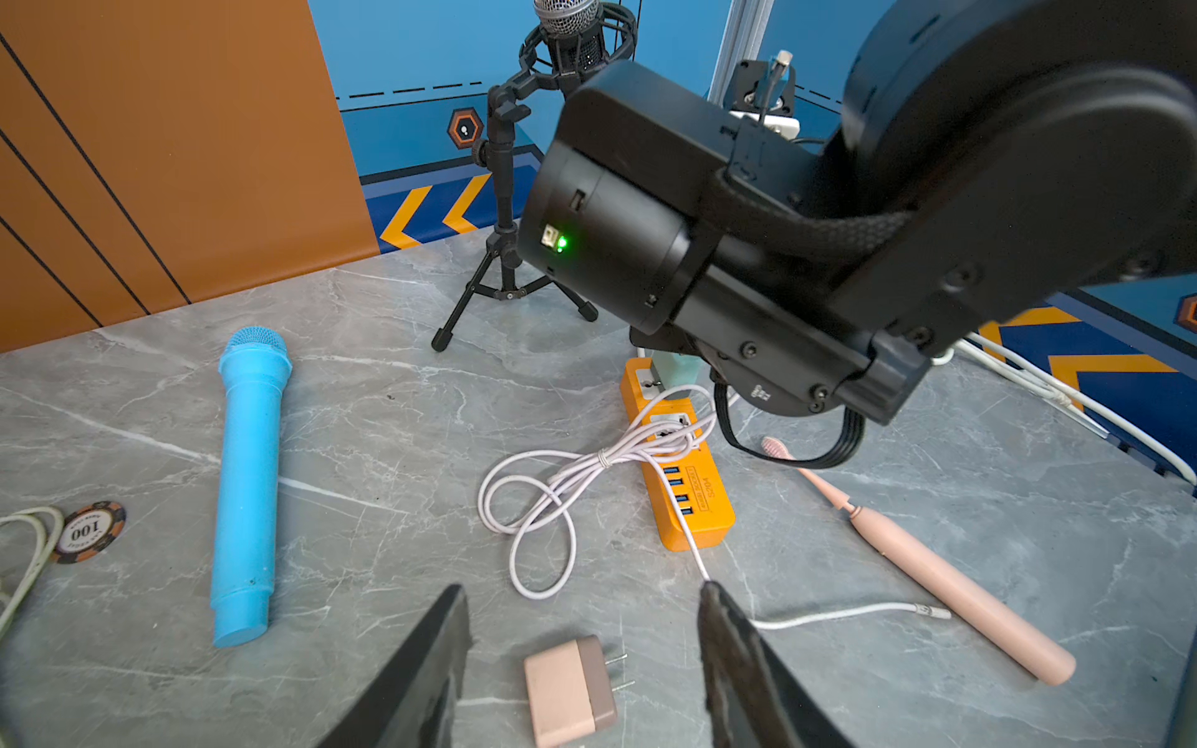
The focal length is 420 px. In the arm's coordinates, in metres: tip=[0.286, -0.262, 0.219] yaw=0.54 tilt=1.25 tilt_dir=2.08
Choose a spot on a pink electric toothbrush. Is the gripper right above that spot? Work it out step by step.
Pink electric toothbrush: at (1037, 652)
Spot straight below the gripper: (548, 722)
Gap right in the image ~ 0.314 m
Gap up in the image ~ 0.038 m
Image right, in the arm's axes = (cos(yaw), sin(yaw)) = (cos(0.54), sin(0.54)) = (0.858, 0.514)
Image up, in the arm's axes = (-sin(yaw), cos(yaw)) = (-0.514, 0.858)
Move = gap right * image right + gap up * image up = 0.314 * (0.858, 0.514) + 0.038 * (-0.514, 0.858) = (0.250, 0.194) m
New position = tip + move = (0.286, -0.262) + (0.250, 0.194) = (0.536, -0.068) m
Length of the move = sqrt(0.250**2 + 0.194**2) = 0.316 m
Lined up (within 0.02 m)? 0.316 >= 0.02, so no
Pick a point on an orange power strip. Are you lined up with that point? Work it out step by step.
Orange power strip: at (696, 481)
Spot straight below the gripper: (548, 722)
Gap right in the image ~ 0.102 m
Gap up in the image ~ 0.136 m
Image right, in the arm's axes = (cos(yaw), sin(yaw)) = (cos(0.54), sin(0.54)) = (0.858, 0.514)
Image up, in the arm's axes = (-sin(yaw), cos(yaw)) = (-0.514, 0.858)
Move = gap right * image right + gap up * image up = 0.102 * (0.858, 0.514) + 0.136 * (-0.514, 0.858) = (0.018, 0.169) m
New position = tip + move = (0.286, -0.262) + (0.018, 0.169) = (0.304, -0.093) m
Length of the move = sqrt(0.018**2 + 0.169**2) = 0.170 m
Lined up (within 0.02 m)? 0.170 >= 0.02, so no
